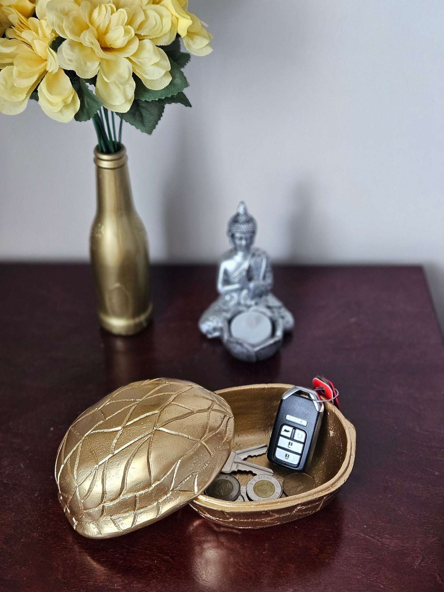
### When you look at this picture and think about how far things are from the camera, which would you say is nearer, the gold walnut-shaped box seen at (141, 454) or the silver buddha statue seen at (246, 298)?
That would be the gold walnut-shaped box.

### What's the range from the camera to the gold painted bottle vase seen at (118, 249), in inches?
Estimated at 31.2 in.

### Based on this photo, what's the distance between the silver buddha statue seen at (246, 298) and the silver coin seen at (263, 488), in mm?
I'd say 214 mm.

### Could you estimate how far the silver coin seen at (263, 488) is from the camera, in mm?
Somewhere near 695 mm.

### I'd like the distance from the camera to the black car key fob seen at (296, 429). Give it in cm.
69.9 cm or so.

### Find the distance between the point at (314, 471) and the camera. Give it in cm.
70.7 cm.

